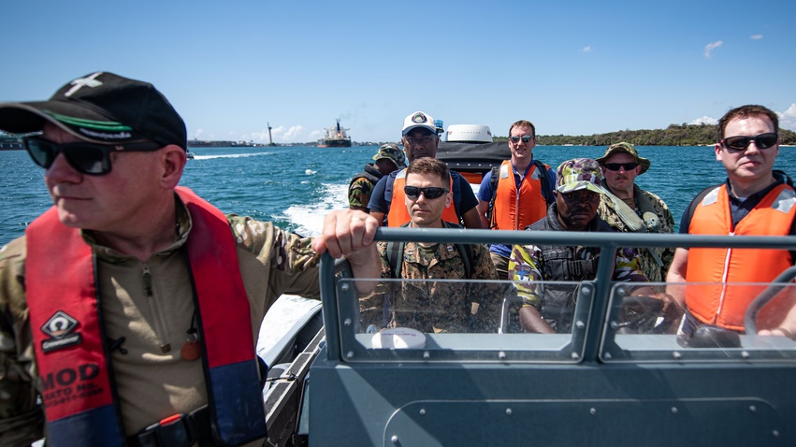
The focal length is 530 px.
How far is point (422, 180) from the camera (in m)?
1.49
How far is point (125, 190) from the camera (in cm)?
78.5
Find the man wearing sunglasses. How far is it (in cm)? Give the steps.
Pixel: (750, 215)
Edges: (741, 331), (759, 105)
Size in the image = √((759 − 741)² + (331 − 105)²) = 227 px
Actual size ≈ 60.3 cm
Depth = focal length × actual size / size in the image = 530 × 60.3 / 227 = 140.8 cm
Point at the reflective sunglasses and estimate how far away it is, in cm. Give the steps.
Pixel: (80, 153)
Edges: (26, 151), (162, 147)
Size in the image = √((162 − 26)² + (151 − 147)²) = 136 px
Actual size ≈ 19.2 cm
Depth = focal length × actual size / size in the image = 530 × 19.2 / 136 = 74.8 cm
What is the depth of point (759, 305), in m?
0.88
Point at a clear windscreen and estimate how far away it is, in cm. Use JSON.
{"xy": [583, 319], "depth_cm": 85.8}
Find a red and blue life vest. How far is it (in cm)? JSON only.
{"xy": [91, 367], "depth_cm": 77.5}
